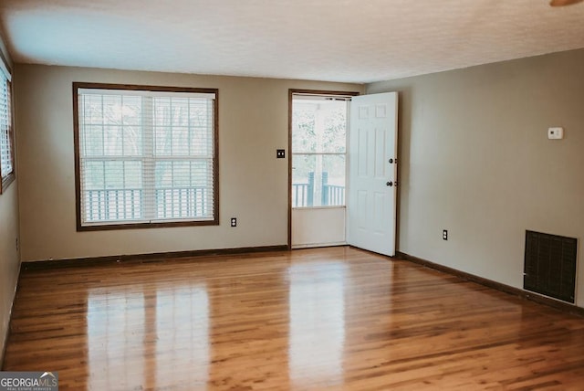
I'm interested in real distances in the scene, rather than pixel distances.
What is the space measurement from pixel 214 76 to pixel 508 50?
132 inches

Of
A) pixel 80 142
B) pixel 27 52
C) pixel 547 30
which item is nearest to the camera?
pixel 547 30

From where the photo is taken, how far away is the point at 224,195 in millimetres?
6520

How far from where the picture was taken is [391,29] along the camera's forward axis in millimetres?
3760

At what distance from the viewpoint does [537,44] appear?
4168mm

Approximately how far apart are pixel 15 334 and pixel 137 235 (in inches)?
98.8

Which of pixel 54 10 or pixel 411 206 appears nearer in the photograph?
pixel 54 10

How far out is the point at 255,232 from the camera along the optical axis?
22.0 feet

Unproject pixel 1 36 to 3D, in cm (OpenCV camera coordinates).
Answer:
(-224, -123, 406)

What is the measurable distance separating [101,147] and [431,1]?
4.22 meters

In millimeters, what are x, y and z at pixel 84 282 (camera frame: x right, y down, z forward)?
(-2052, 861, 5195)

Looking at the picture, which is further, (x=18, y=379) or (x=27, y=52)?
(x=27, y=52)

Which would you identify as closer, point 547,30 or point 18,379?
point 18,379

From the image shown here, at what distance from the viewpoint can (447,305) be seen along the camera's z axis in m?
4.56

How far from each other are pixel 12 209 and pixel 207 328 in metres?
2.20

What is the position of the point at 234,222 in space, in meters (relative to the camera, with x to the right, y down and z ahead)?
(-0.72, 0.34, 6.60)

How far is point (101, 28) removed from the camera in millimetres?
3852

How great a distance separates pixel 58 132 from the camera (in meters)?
5.74

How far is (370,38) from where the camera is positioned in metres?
4.09

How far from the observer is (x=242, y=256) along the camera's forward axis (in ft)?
21.3

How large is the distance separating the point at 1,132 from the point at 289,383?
2926 millimetres

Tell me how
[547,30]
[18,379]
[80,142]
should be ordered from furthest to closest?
[80,142] → [547,30] → [18,379]

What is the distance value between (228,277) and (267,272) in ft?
1.47
